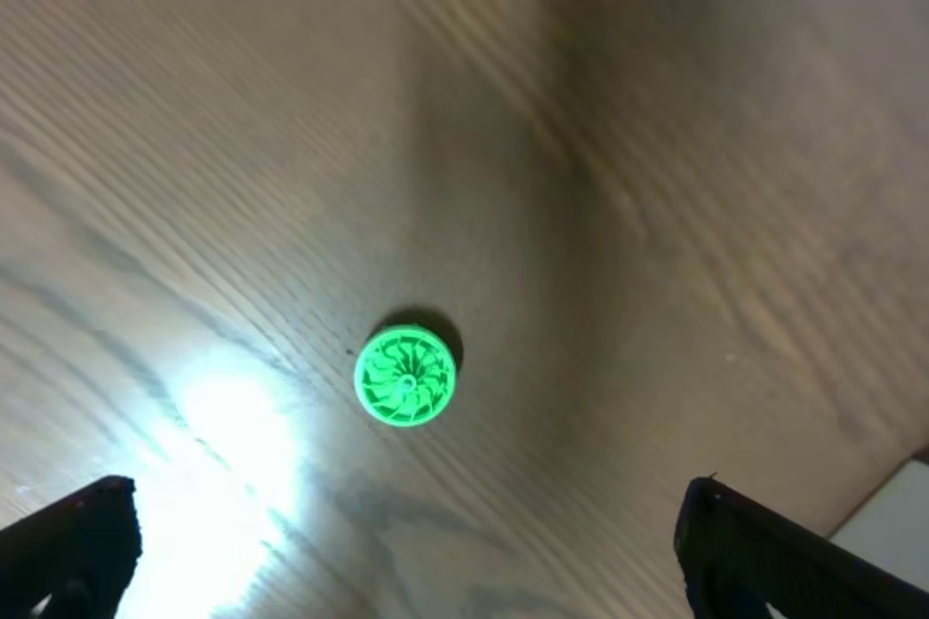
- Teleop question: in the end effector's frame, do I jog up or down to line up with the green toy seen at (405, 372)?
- Down.
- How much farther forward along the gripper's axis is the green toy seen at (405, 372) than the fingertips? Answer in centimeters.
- About 16.9 centimeters.
